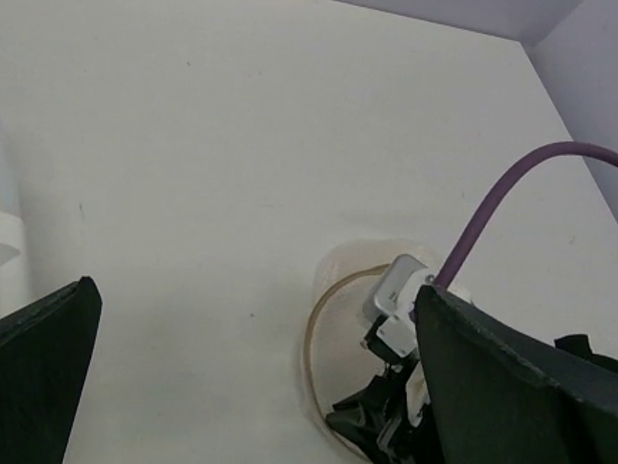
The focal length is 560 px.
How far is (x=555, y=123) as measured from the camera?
0.866 meters

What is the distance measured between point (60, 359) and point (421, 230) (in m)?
0.523

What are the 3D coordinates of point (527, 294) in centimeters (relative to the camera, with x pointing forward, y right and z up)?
(64.8, 24.8, -7.1)

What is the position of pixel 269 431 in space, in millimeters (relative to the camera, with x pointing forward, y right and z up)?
(427, -31, -153)

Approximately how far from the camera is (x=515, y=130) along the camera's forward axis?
2.625 ft

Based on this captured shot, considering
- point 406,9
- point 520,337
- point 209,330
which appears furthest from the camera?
point 406,9

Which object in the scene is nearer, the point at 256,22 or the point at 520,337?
the point at 520,337

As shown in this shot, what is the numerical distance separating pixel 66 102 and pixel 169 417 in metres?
0.281

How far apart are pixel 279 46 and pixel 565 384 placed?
61.1 cm

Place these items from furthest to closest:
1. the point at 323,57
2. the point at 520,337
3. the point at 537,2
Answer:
the point at 537,2
the point at 323,57
the point at 520,337

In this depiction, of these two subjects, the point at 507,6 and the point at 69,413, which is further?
the point at 507,6

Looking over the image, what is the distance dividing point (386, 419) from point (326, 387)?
157 millimetres

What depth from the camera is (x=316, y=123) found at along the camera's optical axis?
0.612 metres

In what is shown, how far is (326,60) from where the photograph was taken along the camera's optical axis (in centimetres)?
67.2

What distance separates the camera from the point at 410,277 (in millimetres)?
291

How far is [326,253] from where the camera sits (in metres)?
0.535

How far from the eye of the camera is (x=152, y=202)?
470mm

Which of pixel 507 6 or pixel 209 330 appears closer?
pixel 209 330

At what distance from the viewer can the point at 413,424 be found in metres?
0.305

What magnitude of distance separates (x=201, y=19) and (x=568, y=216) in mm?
535

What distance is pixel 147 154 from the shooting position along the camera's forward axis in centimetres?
49.0

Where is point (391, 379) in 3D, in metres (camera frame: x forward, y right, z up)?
(0.318, 0.046, -0.083)

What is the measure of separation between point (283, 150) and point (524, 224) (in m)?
0.332
